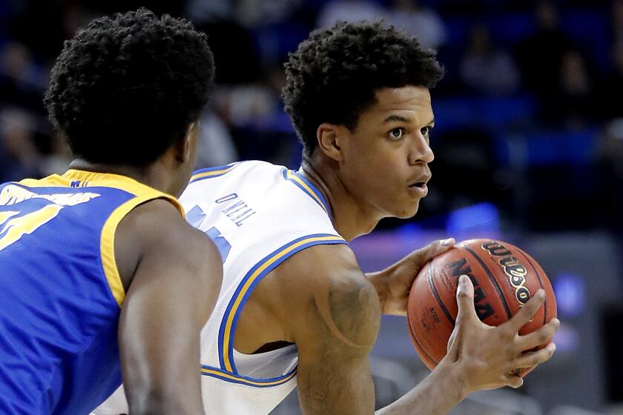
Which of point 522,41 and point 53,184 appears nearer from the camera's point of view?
point 53,184

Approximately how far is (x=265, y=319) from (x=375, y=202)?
1.05 meters

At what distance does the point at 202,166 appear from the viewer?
14320 millimetres

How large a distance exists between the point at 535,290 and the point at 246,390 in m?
0.97

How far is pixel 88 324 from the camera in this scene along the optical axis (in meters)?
3.54

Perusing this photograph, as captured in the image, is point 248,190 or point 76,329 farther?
point 248,190

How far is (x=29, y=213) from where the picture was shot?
3811 millimetres

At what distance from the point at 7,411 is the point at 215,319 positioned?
1836 millimetres

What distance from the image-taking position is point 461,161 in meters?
15.7

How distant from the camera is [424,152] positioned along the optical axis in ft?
19.7

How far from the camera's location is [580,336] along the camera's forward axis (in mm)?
14227

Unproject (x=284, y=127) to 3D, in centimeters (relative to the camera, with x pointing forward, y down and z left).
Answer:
(1603, -71, 24)

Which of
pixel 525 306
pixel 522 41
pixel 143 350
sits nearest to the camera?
pixel 143 350

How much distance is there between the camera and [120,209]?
3678mm

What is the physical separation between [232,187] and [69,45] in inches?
73.6

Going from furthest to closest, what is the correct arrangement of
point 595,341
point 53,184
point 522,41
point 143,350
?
point 522,41 > point 595,341 > point 53,184 > point 143,350

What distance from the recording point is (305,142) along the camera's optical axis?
6379mm

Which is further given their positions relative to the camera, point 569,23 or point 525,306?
point 569,23

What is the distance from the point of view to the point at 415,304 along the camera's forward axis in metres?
6.14

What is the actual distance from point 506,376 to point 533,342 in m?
0.14

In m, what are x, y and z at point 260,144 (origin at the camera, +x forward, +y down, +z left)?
(15.45, -0.54, 0.43)

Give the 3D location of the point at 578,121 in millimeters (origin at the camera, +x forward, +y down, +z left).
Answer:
(17000, -813, -2516)

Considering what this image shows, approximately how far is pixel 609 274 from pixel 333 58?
8.86 meters
